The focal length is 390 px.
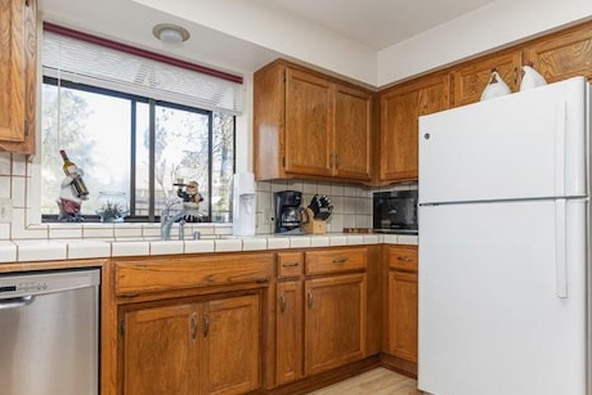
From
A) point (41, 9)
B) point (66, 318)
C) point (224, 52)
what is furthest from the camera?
point (224, 52)

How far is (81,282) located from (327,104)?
6.63 ft

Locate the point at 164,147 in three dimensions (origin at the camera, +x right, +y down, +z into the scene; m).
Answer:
(-0.87, -0.33, 2.54)

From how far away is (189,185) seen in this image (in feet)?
7.49

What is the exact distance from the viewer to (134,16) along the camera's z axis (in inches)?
81.1

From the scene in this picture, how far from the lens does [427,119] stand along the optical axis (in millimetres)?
2283

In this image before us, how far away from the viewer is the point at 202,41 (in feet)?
7.78

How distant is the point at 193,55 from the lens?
8.37 feet

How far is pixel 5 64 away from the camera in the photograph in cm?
165

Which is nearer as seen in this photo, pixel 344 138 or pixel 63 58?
pixel 63 58

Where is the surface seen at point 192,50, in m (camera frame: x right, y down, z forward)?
(-0.66, -0.93, 2.51)

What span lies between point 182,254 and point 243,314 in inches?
19.5

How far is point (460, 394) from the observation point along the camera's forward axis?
2.05 meters

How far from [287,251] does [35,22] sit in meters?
1.64

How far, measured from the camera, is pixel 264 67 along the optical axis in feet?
9.02

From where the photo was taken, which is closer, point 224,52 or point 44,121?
point 44,121

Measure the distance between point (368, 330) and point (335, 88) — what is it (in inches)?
69.0

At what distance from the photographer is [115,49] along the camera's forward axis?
2275 millimetres

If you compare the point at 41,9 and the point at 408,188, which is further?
the point at 408,188

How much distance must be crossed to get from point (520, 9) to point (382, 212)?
1.67 metres

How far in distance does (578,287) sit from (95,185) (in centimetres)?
248

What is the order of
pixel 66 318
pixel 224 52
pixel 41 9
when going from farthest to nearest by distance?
pixel 224 52 → pixel 41 9 → pixel 66 318

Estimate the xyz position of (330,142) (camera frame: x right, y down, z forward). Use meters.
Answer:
(0.25, -0.40, 2.89)
